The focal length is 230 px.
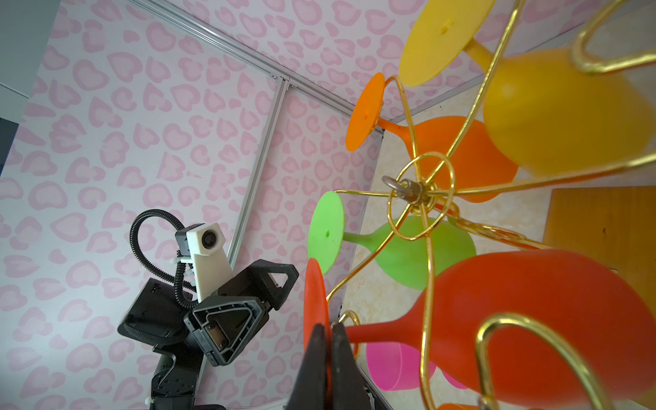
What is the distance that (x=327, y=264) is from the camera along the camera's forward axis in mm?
199

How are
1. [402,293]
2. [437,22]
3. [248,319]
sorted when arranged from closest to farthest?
1. [437,22]
2. [248,319]
3. [402,293]

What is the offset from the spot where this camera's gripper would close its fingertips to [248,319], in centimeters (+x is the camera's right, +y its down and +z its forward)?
(-7.4, 5.2, 12.8)

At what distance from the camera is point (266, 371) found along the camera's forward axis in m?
0.79

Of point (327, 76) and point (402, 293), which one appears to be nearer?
point (402, 293)

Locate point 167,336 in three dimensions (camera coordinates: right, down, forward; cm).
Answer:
(-20.3, 15.7, 29.5)

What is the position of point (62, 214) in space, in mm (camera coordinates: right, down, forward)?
(-672, 19, 583)

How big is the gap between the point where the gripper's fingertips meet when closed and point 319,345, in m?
0.02

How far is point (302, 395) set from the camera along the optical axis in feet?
0.20

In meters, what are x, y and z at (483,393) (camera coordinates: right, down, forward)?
(0.072, 0.080, 0.105)

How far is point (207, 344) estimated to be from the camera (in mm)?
243

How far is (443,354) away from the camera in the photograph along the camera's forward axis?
0.12 meters

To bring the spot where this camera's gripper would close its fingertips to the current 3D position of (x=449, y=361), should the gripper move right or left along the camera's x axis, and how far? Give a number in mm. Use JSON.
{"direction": "right", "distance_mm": 65}

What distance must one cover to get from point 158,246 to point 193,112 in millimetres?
380

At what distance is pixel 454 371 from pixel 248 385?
2.850 ft

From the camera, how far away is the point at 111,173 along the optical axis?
618 millimetres

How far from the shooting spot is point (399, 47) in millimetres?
546

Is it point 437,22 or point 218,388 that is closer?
point 437,22

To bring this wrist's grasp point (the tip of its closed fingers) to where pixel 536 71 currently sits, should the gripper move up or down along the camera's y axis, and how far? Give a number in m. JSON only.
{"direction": "up", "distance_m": 0.135}

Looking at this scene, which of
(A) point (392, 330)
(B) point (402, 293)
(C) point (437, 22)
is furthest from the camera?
(B) point (402, 293)

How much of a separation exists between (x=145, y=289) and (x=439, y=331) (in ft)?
1.08

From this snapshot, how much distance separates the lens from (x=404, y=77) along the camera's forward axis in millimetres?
164

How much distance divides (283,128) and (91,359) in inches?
31.83

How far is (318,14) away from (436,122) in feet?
1.50

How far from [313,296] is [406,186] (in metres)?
0.08

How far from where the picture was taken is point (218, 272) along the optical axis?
0.29 metres

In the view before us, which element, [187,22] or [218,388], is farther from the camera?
[218,388]
